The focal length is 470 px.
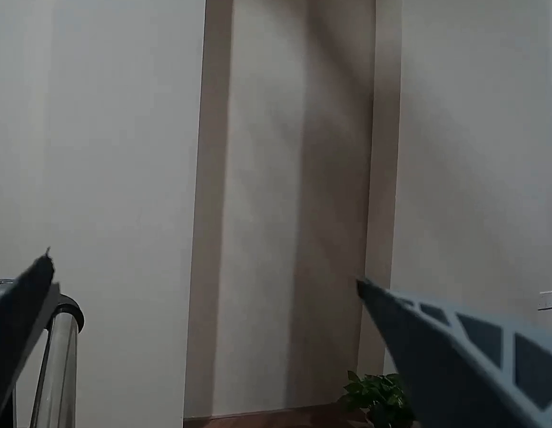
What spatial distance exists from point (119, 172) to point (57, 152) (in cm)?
20.7

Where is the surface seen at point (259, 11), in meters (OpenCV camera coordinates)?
(-0.052, -0.807, 1.784)

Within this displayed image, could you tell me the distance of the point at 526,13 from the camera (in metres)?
2.113

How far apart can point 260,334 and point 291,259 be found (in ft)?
1.088

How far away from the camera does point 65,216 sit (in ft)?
4.649

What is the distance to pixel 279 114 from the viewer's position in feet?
6.121

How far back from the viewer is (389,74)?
1908mm

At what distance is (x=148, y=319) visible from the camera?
156.4cm

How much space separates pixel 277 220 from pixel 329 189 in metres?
0.269

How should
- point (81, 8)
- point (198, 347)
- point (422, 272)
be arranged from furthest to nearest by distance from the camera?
point (422, 272)
point (198, 347)
point (81, 8)

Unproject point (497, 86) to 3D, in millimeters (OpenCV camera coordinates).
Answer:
(1000, -554, 2062)

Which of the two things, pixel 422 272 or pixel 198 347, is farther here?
pixel 422 272

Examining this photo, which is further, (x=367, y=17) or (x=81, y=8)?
(x=367, y=17)

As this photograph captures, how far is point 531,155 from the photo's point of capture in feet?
7.179

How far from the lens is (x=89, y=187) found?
56.45 inches

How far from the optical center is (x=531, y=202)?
2216 mm

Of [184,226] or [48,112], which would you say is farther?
[184,226]

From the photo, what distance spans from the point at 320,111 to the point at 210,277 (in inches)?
32.41

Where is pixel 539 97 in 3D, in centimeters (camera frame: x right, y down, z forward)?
(126.8, -53.3, 218.5)

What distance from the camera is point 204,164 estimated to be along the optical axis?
1.764 metres

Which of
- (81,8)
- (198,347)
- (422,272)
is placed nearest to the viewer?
(81,8)

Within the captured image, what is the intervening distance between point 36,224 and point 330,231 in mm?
1176

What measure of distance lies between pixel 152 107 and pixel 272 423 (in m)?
1.318
